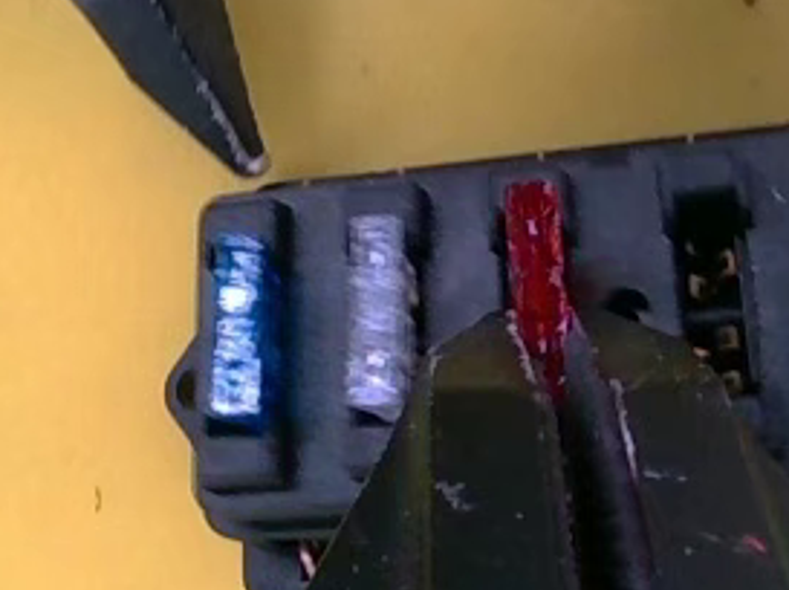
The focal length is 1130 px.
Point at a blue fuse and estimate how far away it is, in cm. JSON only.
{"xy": [247, 357], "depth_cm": 11.7}
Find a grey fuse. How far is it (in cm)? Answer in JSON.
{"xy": [380, 281], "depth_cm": 11.8}
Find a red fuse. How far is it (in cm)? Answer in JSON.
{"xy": [536, 227], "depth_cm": 10.9}
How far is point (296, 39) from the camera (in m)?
0.153
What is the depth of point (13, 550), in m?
0.146
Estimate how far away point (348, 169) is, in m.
0.147
